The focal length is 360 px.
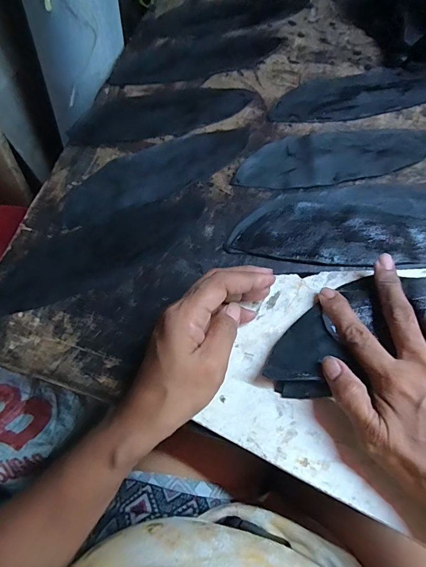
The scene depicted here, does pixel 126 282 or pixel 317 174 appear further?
pixel 317 174

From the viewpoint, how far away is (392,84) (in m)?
0.415

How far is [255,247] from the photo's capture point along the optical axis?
1.131 ft

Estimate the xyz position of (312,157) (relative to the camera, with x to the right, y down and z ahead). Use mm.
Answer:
(107, -135, 381)

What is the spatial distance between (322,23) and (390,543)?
1.916 ft

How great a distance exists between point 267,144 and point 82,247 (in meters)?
0.227

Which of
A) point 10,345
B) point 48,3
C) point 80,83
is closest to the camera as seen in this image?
point 10,345

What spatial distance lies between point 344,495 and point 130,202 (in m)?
0.317

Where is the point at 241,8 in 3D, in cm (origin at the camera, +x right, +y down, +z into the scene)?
(3.9, -37.8, 48.7)

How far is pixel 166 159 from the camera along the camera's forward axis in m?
0.390

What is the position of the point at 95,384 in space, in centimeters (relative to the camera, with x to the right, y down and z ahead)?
(-10.0, 8.6, 30.2)

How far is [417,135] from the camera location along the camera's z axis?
1.254ft

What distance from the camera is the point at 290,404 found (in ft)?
0.886

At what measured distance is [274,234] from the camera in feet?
1.142

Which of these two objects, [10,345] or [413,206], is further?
[413,206]

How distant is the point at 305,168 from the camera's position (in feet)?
1.234

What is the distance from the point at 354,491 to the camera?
24.5 cm

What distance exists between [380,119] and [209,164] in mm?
202

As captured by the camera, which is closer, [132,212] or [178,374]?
[178,374]

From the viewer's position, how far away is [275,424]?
10.42 inches

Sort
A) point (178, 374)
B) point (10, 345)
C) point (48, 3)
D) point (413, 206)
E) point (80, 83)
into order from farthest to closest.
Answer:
point (80, 83) > point (48, 3) > point (413, 206) > point (10, 345) > point (178, 374)

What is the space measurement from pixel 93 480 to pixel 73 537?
0.056 m

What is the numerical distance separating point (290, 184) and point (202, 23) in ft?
0.929
